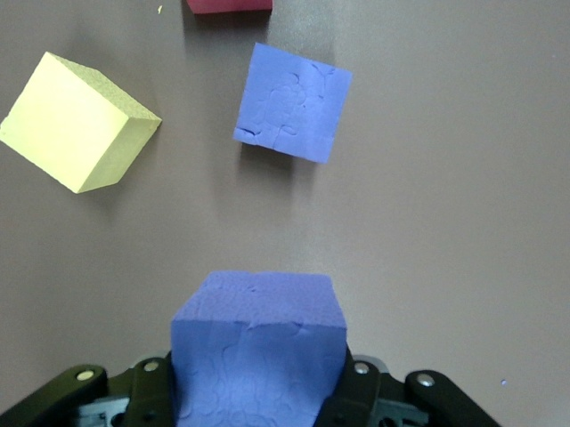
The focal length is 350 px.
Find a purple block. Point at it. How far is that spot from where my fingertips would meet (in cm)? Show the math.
Where the fingertips would meet: at (266, 347), depth ≈ 16.4 cm
Purple block: at (260, 337), depth ≈ 11.0 cm
Forward = object depth - fingertip depth = 11.0 - 16.4 = -5.4 cm
Right of the fingertips ≈ 0.2 cm
Down from the fingertips ≈ -2.4 cm
Straight-line distance = √(forward² + right² + down²) = √((-5.4)² + 0.2² + (-2.4)²) = 5.9 cm
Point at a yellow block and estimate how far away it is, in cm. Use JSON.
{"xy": [77, 126], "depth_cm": 21.3}
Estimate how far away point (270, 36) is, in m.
0.26
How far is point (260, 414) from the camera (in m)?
0.11
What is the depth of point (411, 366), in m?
0.32
